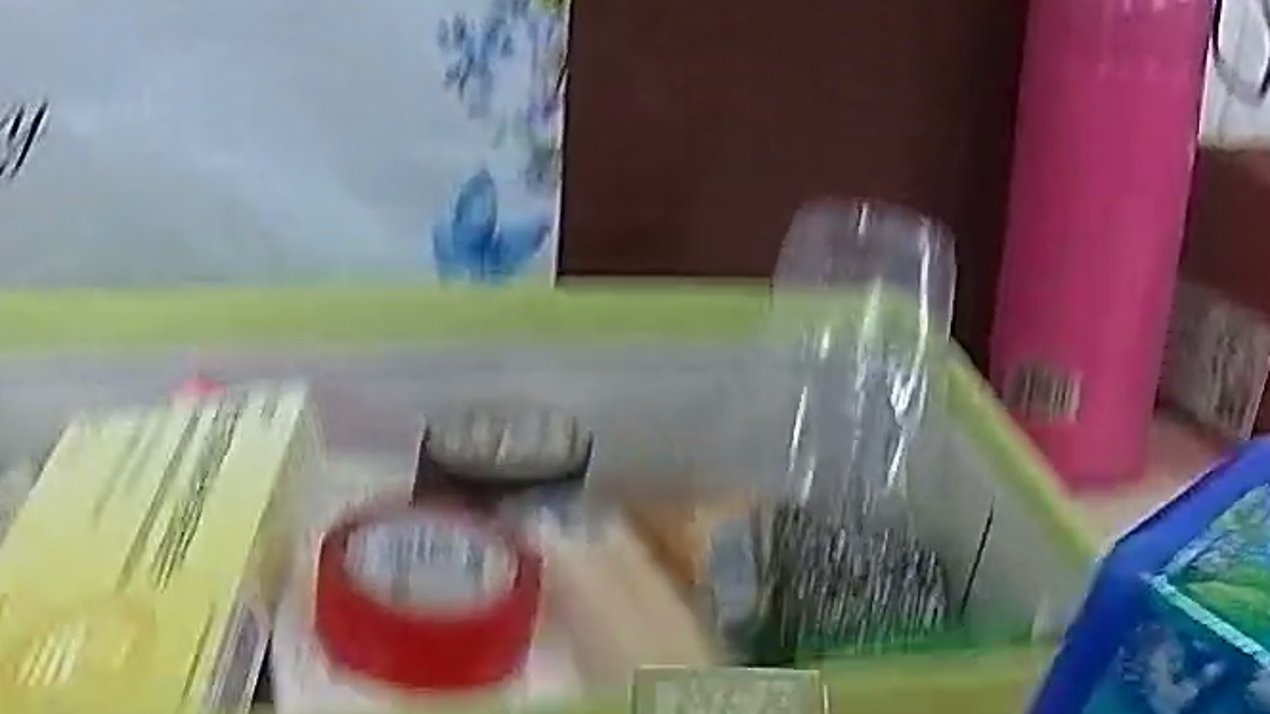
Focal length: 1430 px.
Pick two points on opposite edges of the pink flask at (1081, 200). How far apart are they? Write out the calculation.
Real span: about 6.1 cm
Endpoints: (1010, 190), (1185, 215)
Apparent span = sqrt((1185 - 1010)^2 + (215 - 190)^2) = 177 px
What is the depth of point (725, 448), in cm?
41.1
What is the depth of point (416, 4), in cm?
38.3
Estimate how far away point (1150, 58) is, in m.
0.432
